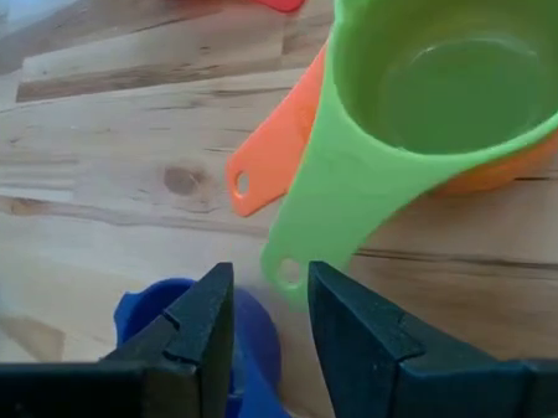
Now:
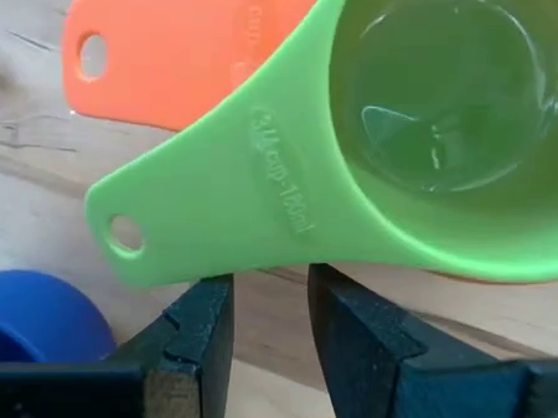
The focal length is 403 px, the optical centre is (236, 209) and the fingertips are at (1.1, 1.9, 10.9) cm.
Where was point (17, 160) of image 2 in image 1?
[208, 220]
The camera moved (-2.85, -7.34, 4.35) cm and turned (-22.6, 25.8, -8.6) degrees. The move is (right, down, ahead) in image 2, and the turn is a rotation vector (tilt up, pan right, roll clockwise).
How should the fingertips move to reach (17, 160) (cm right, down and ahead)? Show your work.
Match in image 1: (208, 220)
Lens distortion: small
With the camera's turn undone = (208, 220) rotated by (22.6, -25.8, 8.6) degrees = (5, 18)
Shift in y = 18 - 160 = -142 px
Pixels from centre = 18 - 209 = -191 px
Depth = (focal length * move down - pixels from centre * move ahead) / shift = (403 * (-7.34) - (-191) * 4.35) / (-142) = (-2958.02 - (-830.85)) / (-142) = -2127.17 / (-142) = 15.0 cm
Right of the camera = (x - centre x) * depth / focal length = (17 - 236) * 15.0 / 403 = -8.2 cm
Down from the camera = (y - centre y) * depth / focal length = (160 - 209) * 15.0 / 403 = -1.8 cm
Offset = (right, down, depth) - fingertips = (-8.2, -1.8, 15.0) - (1.1, 1.9, 10.9) = (-9.3, -3.7, 4.1) cm
If I closed now, would that point be between the fingertips? no
